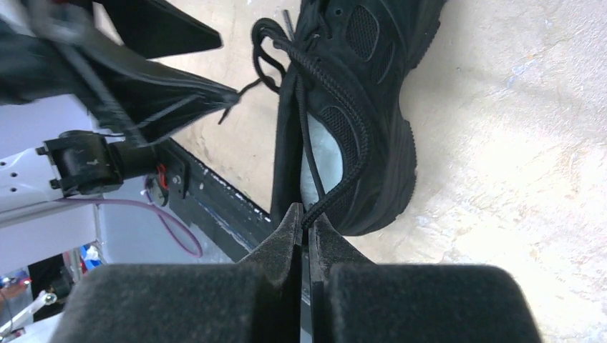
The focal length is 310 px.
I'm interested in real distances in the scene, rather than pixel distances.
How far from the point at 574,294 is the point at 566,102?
0.422ft

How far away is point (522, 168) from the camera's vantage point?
20.7 cm

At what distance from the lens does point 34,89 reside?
0.19 m

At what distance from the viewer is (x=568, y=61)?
0.588 feet

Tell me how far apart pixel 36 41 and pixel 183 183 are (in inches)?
13.36

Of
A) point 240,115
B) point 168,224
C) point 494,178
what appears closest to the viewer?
point 494,178

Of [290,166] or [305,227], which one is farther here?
[290,166]

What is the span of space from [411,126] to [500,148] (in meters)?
0.07

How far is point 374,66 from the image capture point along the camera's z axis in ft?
0.58

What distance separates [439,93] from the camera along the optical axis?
229 millimetres

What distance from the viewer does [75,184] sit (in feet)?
1.33

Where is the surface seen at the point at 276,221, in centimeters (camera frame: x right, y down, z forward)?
(-2.3, 3.1, 21.6)

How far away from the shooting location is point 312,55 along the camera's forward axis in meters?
0.18

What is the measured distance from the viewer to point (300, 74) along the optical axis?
179 millimetres

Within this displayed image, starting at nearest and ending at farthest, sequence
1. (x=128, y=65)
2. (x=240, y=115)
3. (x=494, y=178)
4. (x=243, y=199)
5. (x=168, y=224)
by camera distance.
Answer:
(x=128, y=65) → (x=494, y=178) → (x=240, y=115) → (x=243, y=199) → (x=168, y=224)

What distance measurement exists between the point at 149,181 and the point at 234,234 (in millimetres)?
232

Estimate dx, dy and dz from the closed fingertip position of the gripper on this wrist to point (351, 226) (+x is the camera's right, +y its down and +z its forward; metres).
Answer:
(0.032, 0.020, 0.073)

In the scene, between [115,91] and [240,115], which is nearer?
[115,91]

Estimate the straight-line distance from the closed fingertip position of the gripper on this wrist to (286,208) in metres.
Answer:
0.07

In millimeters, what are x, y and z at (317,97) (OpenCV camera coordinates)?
(5, -45, 177)

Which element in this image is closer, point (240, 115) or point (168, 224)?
point (240, 115)

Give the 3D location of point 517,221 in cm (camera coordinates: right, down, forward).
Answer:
(14.7, 3.2, 21.8)

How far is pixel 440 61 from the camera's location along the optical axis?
222mm

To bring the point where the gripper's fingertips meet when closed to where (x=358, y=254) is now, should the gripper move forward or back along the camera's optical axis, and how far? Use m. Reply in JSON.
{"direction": "back", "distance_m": 0.065}

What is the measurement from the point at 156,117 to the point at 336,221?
5.62 inches

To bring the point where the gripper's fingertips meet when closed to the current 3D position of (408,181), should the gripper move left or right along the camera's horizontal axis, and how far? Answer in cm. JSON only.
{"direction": "right", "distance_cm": 8.0}

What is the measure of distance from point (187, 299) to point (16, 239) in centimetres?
114.7
